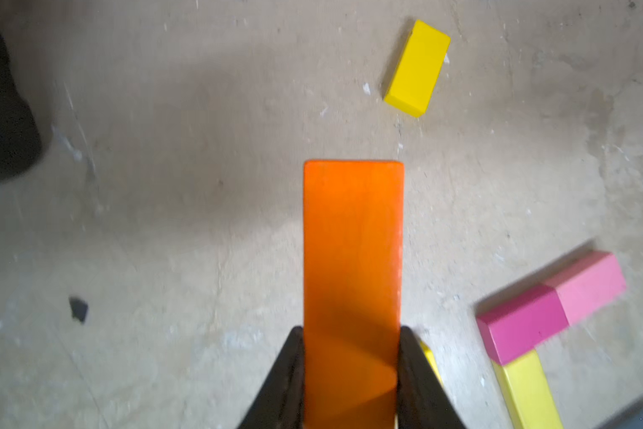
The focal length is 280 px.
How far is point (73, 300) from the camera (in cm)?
16.7
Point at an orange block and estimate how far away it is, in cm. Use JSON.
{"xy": [352, 192], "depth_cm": 7.9}
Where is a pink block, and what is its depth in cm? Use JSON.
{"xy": [523, 322], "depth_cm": 19.9}
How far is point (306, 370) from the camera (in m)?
0.081
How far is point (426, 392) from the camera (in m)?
0.067
